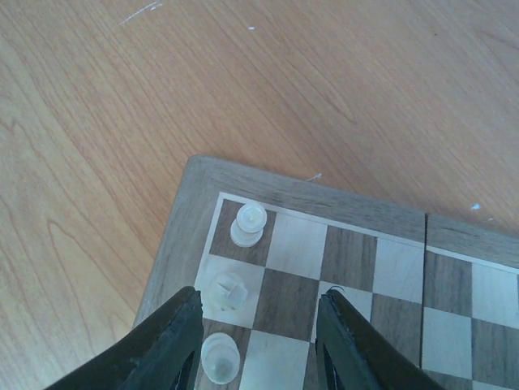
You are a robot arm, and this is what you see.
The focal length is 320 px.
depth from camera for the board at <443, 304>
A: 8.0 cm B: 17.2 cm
B
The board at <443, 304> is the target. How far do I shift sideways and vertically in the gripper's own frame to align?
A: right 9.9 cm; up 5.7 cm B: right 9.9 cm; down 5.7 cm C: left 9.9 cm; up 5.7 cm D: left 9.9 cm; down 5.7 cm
B
